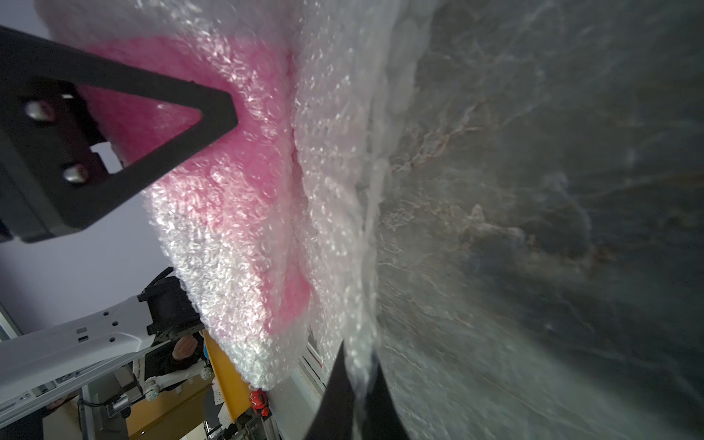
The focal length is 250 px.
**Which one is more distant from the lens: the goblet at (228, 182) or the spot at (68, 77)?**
The goblet at (228, 182).

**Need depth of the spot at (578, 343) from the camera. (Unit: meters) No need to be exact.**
Approximately 0.08 m.

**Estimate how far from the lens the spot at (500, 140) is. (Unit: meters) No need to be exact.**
Approximately 0.08 m.

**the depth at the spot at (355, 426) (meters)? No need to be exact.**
Approximately 0.06 m.

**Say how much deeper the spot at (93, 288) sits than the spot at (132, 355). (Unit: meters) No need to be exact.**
Approximately 0.23 m.

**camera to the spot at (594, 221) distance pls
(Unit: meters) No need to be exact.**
Approximately 0.07 m.

